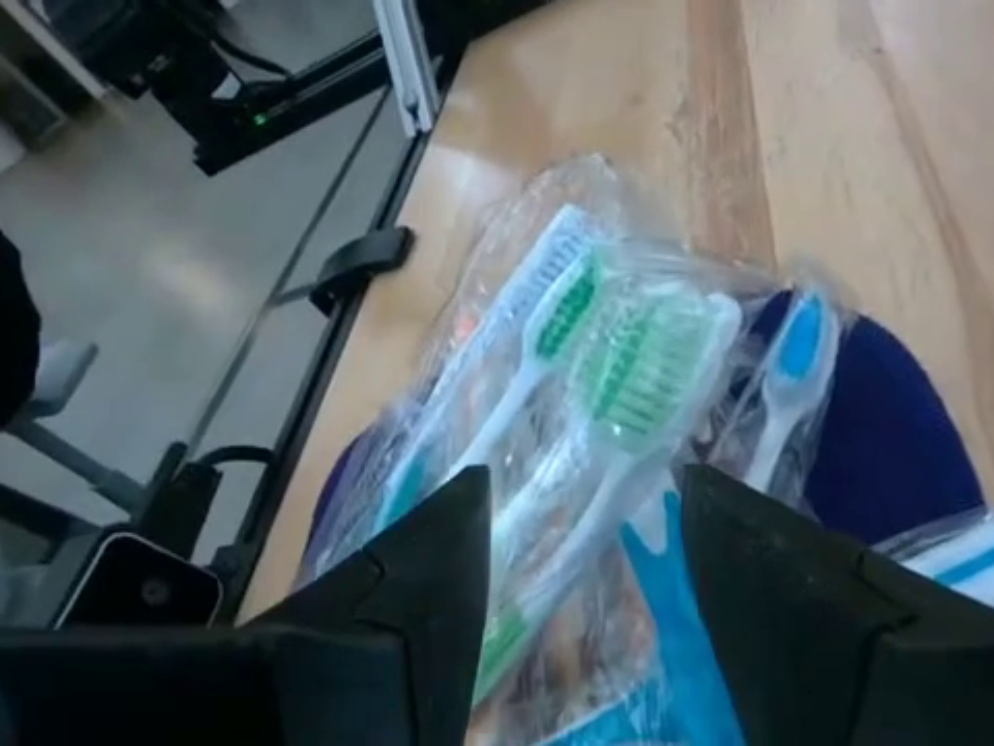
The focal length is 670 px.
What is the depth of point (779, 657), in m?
0.074
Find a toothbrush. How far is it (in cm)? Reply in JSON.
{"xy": [802, 353], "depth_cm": 15.5}
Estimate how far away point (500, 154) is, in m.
0.341
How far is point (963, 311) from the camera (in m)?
0.163
